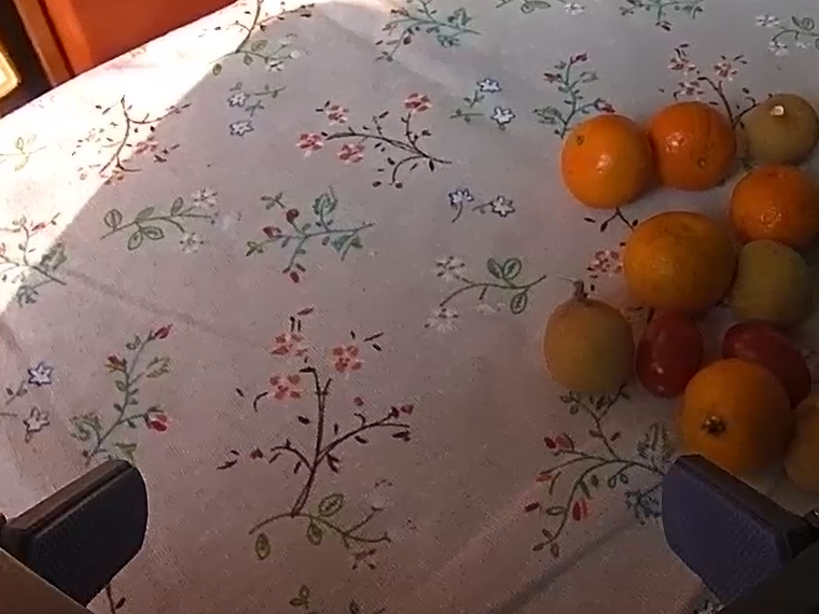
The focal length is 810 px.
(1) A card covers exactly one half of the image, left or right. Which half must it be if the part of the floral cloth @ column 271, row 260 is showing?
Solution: right
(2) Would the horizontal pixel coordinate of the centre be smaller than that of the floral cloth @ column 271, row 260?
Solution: no
